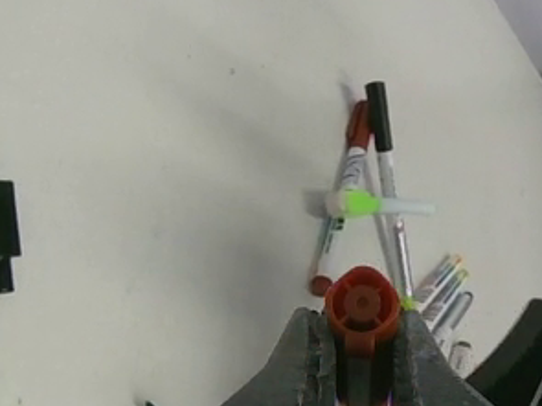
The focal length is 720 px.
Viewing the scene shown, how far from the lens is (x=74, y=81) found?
0.267 meters

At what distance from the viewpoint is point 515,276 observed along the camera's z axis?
26.45 inches

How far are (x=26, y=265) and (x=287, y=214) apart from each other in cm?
15.3

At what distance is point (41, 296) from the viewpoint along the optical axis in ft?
0.786

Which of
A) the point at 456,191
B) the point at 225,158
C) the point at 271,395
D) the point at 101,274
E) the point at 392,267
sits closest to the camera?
the point at 271,395

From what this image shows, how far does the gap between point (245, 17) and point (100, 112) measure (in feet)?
0.381

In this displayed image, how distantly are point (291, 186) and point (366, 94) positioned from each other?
9.2cm

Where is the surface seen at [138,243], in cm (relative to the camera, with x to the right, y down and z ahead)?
(-4.9, 1.5, 27.8)

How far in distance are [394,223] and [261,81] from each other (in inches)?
5.12

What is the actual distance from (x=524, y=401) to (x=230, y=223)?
147 mm

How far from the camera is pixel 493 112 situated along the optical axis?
692mm

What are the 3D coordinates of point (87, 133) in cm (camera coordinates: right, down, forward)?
(-6.4, -2.4, 26.8)

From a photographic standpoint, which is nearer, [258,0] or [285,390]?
[285,390]

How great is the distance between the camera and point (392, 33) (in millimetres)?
514

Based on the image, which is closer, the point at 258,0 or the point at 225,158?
the point at 225,158

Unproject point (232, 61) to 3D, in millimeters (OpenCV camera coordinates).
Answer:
(-17, -66, 347)

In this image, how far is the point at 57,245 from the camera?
0.816 ft

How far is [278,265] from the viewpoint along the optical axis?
34.9 centimetres

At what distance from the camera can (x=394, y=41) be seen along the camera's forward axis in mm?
516

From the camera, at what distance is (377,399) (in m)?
0.132

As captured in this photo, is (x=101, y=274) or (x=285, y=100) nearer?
(x=101, y=274)

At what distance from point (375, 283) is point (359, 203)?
0.845ft

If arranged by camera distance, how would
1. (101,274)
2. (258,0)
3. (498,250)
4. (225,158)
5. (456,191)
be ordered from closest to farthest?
(101,274), (225,158), (258,0), (456,191), (498,250)
